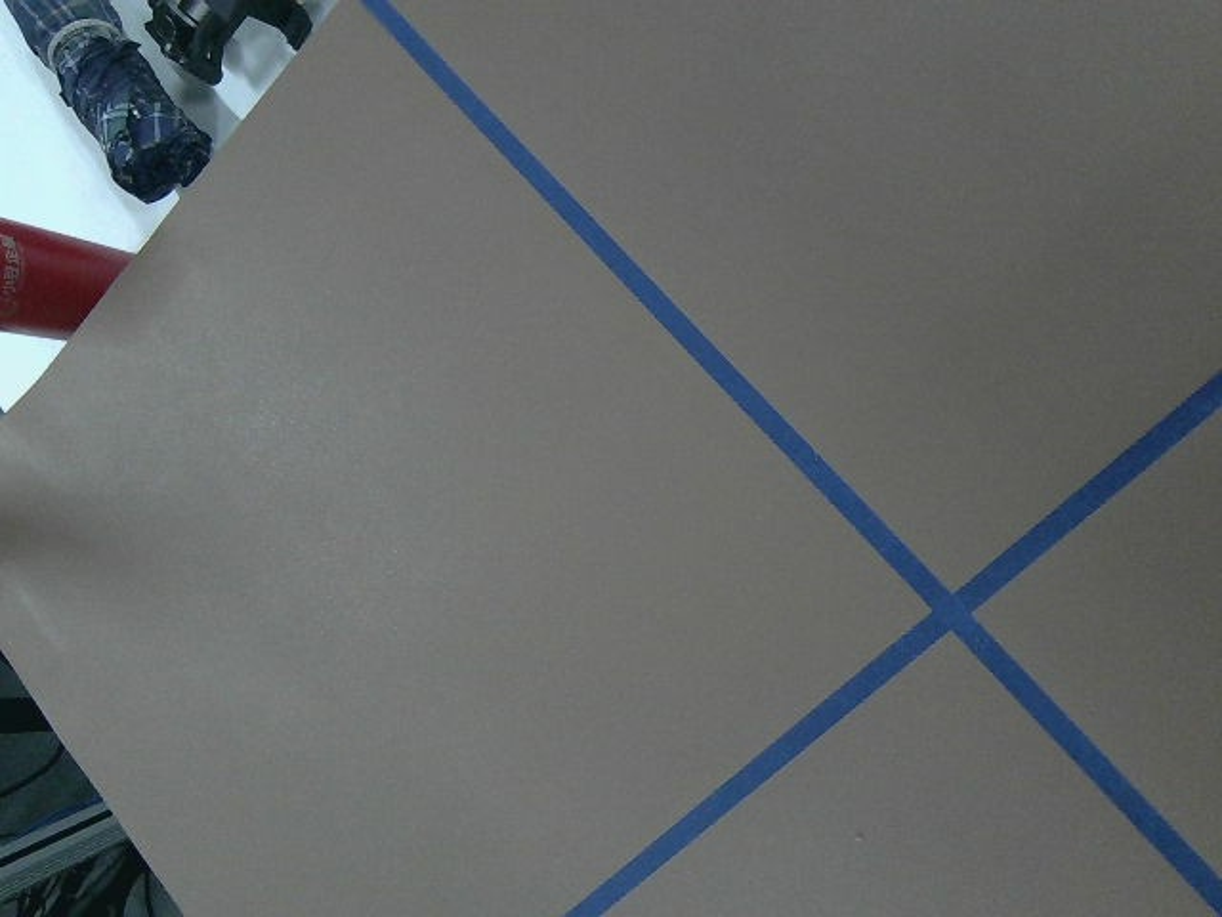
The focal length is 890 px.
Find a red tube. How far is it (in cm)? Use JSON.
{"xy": [58, 276], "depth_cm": 50.3}
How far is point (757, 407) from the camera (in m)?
0.378
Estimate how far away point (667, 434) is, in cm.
39.0
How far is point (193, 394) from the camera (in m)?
0.459
